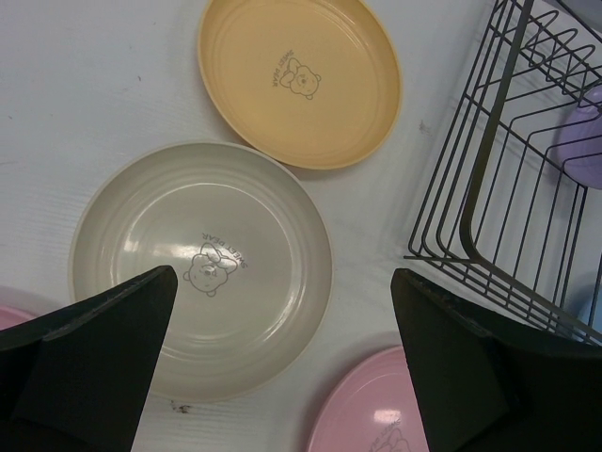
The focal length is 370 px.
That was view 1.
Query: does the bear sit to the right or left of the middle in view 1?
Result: left
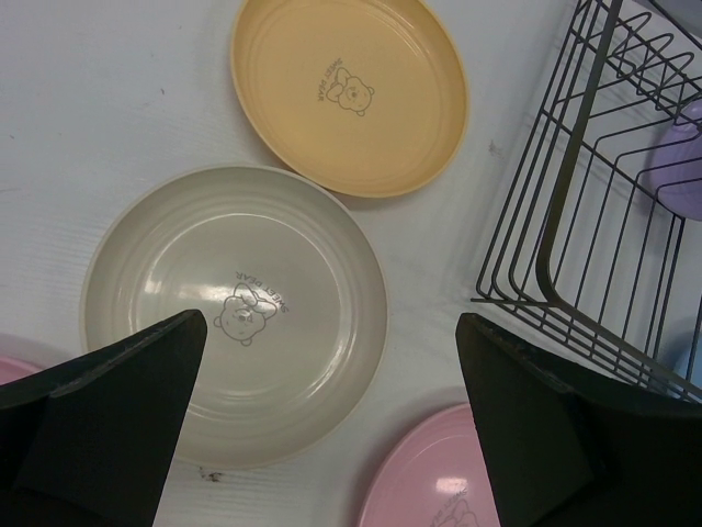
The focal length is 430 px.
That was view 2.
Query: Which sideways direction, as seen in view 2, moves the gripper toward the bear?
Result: left
